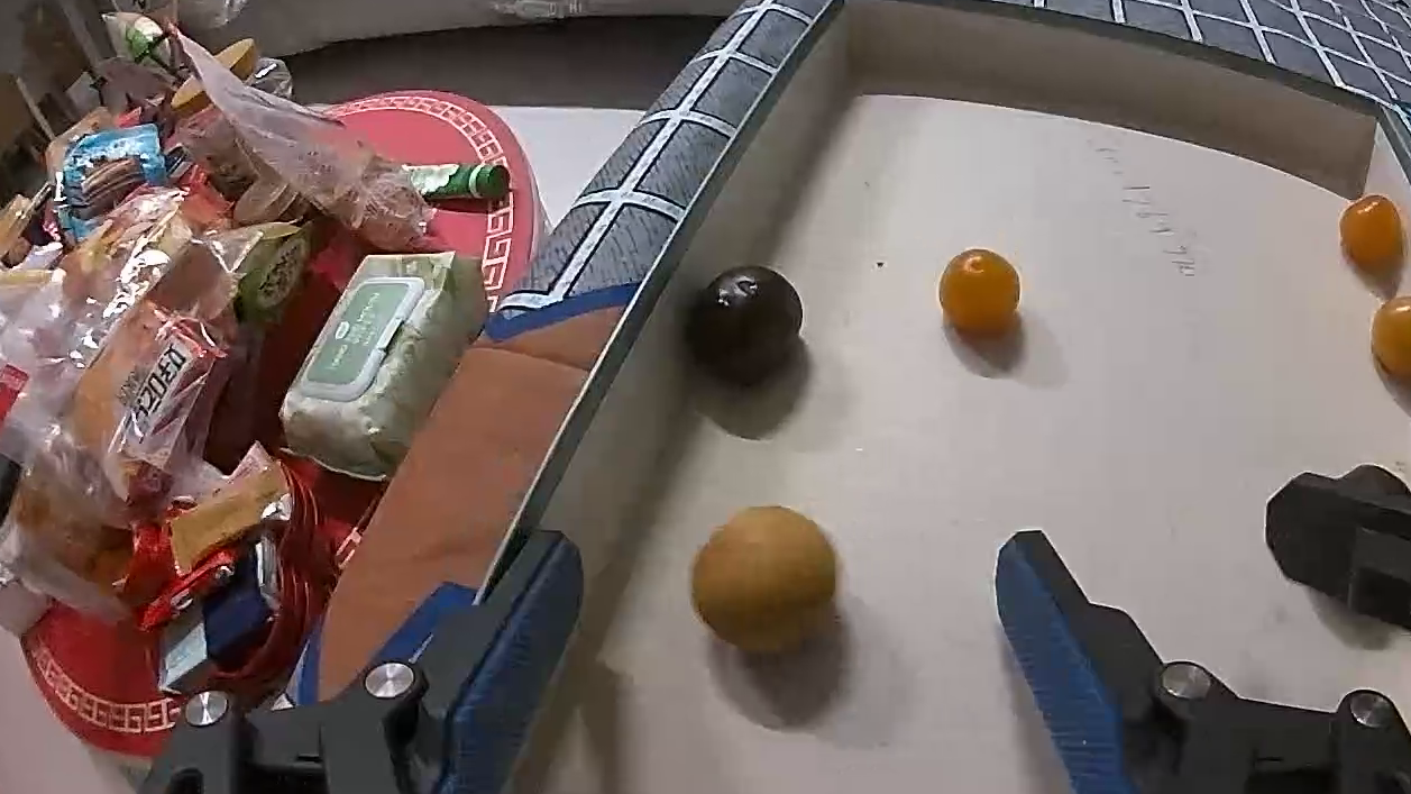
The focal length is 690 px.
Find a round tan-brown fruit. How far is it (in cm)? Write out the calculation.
Location: (766, 575)
Edge pixels: (716, 530), (816, 630)
Apparent span = √((816 - 716)² + (630 - 530)²) = 141 px
Physical span ≈ 2.5 cm
Depth = focal length · physical span / apparent span = 690 · 2.5 / 141 = 12.2 cm
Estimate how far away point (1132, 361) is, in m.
0.156
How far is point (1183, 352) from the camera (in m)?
0.156
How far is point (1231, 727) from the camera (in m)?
0.061
